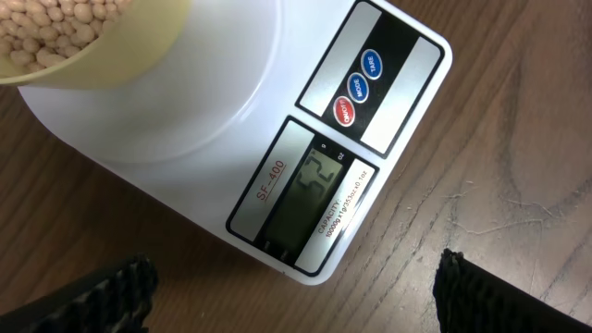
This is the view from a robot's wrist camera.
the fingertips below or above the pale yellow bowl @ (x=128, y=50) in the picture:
below
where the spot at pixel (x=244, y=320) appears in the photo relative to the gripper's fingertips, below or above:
below
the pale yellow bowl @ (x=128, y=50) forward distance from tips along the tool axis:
5.3 cm
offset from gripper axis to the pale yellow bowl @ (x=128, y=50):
6.5 cm left / 6.2 cm up
